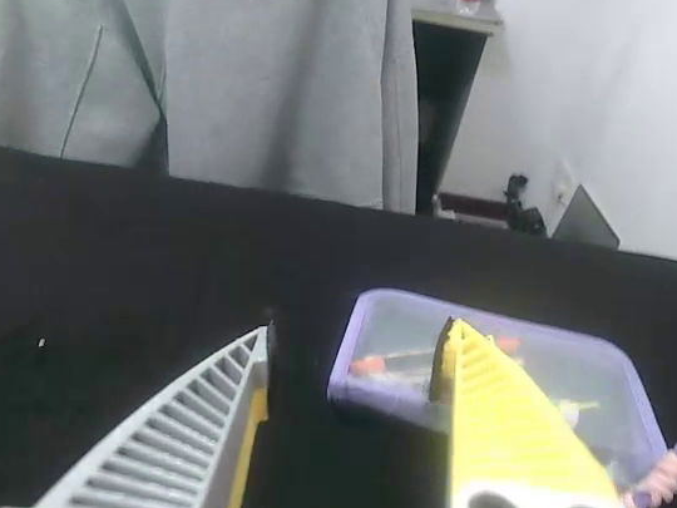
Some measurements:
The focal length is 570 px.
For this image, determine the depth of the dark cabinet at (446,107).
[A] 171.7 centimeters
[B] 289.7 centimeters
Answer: A
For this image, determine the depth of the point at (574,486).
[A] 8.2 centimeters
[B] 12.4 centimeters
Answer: A
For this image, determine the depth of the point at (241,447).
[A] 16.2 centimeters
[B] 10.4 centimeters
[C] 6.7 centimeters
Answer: B
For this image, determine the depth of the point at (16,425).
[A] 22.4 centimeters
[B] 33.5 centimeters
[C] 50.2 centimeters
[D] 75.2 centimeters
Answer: B
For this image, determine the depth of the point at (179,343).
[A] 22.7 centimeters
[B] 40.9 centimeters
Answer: B
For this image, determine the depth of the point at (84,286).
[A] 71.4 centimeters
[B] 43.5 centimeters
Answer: B
